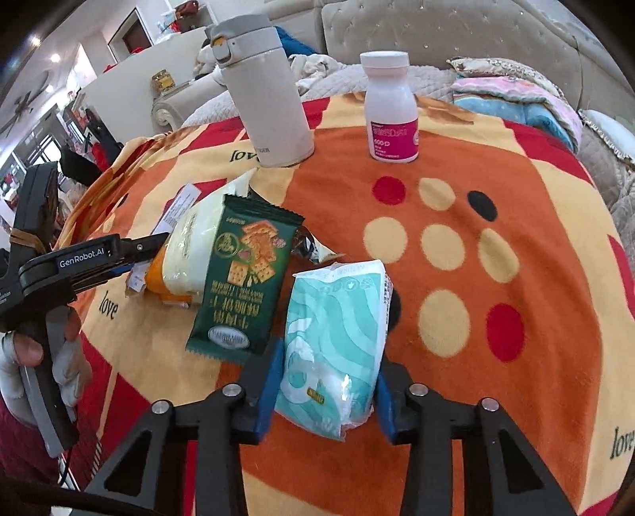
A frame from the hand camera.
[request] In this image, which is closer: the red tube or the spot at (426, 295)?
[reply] not visible
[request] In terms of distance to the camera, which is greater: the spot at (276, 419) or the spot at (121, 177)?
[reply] spot at (121, 177)
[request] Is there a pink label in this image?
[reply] yes
